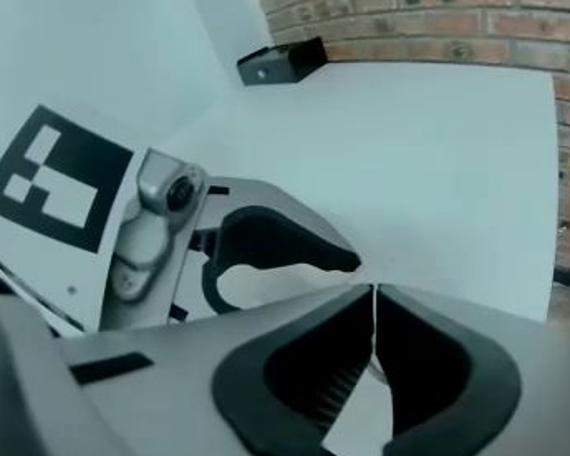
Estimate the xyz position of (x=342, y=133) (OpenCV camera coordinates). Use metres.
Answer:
(0.083, -0.145, 0.365)

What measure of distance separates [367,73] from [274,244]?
48.7 centimetres

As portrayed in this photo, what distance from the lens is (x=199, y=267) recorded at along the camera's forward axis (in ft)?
0.474

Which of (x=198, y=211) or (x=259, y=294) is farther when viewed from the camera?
(x=259, y=294)

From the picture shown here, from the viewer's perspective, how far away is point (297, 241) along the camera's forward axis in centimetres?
18.1

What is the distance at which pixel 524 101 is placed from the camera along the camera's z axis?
0.727 ft

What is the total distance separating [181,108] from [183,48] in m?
0.166

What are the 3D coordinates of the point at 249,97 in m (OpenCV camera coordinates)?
(-0.116, -0.348, 0.657)

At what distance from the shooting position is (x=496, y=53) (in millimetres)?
280

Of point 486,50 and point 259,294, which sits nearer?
point 259,294

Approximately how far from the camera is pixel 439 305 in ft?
0.267

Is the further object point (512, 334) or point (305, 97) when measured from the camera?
point (305, 97)

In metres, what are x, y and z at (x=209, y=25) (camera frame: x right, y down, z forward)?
(-0.262, -0.545, 0.605)

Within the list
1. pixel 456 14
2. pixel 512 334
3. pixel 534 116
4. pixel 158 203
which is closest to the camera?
pixel 512 334

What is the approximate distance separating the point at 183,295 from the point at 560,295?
3.576 feet

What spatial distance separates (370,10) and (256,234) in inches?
22.22

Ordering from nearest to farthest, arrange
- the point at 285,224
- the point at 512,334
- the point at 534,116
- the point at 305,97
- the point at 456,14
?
the point at 512,334 → the point at 285,224 → the point at 534,116 → the point at 456,14 → the point at 305,97

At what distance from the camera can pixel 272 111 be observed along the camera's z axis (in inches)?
20.60

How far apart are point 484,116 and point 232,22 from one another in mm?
749

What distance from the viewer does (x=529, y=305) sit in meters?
0.130

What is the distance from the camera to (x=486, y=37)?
271mm

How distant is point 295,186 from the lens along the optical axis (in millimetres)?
336

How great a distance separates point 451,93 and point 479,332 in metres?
0.412
